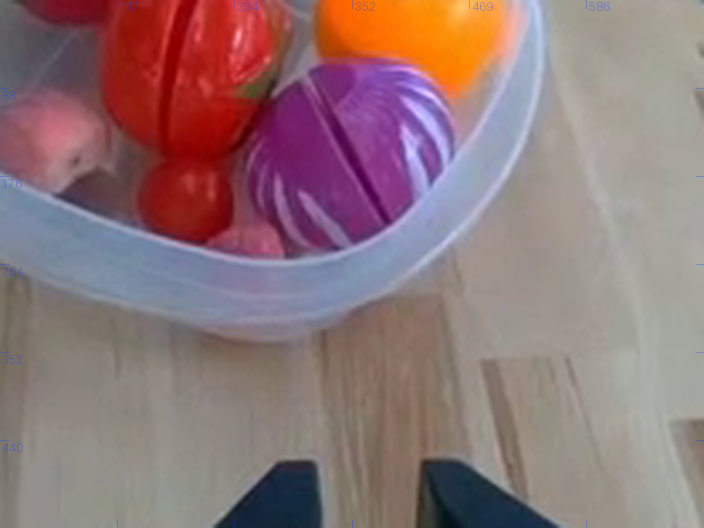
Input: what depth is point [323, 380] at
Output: 29.0 cm
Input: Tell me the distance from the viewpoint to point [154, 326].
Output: 29.2 cm
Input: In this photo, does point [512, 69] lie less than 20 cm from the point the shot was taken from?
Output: no
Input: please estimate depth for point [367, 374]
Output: 29.3 cm
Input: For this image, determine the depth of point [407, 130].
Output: 27.8 cm
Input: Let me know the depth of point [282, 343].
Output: 29.5 cm
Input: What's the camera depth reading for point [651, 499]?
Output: 28.4 cm
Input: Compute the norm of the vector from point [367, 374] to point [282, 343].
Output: 2.4 cm
